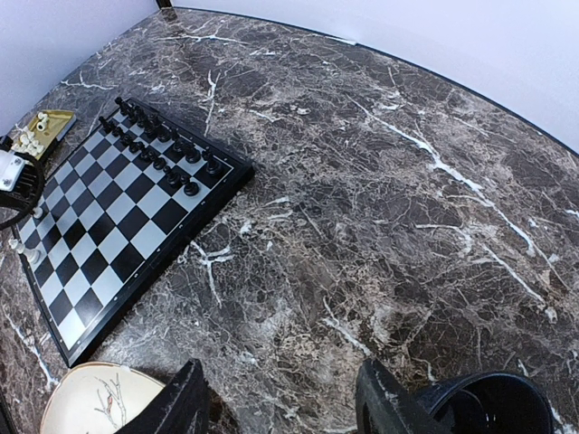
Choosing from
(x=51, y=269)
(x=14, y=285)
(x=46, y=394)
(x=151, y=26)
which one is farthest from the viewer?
(x=151, y=26)

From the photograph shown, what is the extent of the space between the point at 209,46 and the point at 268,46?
0.119 meters

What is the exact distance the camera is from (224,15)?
1.845ft

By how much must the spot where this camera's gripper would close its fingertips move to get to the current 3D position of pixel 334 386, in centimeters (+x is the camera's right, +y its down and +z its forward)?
(4.0, 7.8, 11.9)

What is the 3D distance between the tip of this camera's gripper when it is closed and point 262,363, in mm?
152

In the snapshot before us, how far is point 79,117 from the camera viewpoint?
476mm

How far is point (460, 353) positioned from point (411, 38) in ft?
1.340

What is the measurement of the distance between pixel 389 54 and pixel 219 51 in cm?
28.2

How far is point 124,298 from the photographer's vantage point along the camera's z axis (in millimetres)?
262

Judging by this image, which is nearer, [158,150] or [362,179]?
[362,179]

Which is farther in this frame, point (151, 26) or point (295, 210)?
point (151, 26)

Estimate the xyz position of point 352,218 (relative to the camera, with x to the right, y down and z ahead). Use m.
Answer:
(0.065, 0.000, 0.280)

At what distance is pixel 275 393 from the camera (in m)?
0.217

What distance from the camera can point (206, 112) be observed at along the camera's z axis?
393 mm

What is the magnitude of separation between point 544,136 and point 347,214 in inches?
11.25

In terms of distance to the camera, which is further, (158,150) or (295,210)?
(158,150)

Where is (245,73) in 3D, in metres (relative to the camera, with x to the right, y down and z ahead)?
(-0.053, -0.214, 0.425)

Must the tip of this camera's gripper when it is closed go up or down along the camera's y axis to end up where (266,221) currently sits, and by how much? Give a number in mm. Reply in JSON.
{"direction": "up", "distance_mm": 48}

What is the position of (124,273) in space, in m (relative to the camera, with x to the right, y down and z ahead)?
(-0.154, 0.055, 0.275)

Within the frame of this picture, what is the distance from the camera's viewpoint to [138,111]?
1.259ft

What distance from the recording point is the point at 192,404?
0.253ft

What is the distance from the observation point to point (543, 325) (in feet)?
0.634

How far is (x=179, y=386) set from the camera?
7.4 centimetres

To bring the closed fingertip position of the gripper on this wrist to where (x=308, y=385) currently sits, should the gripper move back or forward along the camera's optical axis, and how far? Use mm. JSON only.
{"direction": "forward", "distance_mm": 122}

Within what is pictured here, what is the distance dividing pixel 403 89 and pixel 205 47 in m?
0.356

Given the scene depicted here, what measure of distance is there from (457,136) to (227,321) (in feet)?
1.014

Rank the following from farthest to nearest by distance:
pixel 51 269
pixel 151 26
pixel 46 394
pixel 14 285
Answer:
pixel 151 26, pixel 14 285, pixel 51 269, pixel 46 394
